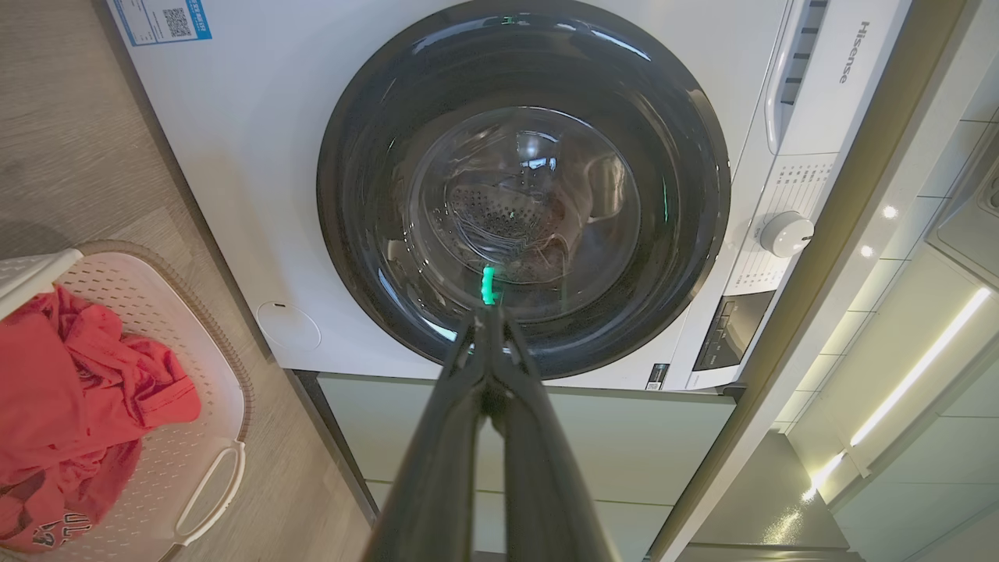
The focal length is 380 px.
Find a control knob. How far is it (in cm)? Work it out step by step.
Position in the image: (786, 232)
Edges: (773, 254), (799, 213)
Apparent size = √((799 - 773)² + (254 - 213)²) = 49 px
True size ≈ 5.1 cm
Depth = focal length × true size / apparent size = 380 × 5.1 / 49 = 39.6 cm
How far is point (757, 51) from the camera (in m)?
0.340
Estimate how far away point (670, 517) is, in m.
0.894
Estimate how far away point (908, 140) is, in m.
0.344
